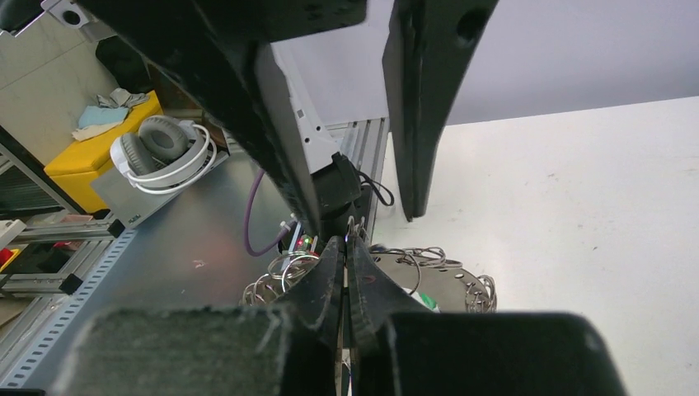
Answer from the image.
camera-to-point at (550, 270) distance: 40.5 cm.
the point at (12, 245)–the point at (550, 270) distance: 99.4 cm.
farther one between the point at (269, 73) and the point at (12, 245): The point at (12, 245).
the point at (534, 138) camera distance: 57.8 cm.
